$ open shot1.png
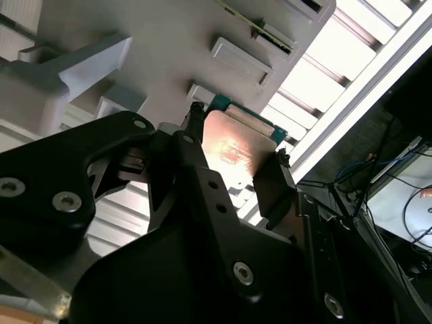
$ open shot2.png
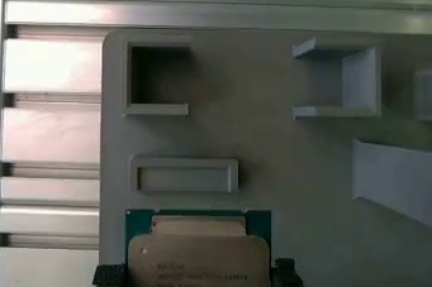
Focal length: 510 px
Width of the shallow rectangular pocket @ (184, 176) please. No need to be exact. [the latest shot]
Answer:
18 millimeters.
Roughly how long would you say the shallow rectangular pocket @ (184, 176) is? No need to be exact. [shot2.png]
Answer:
58 millimeters.
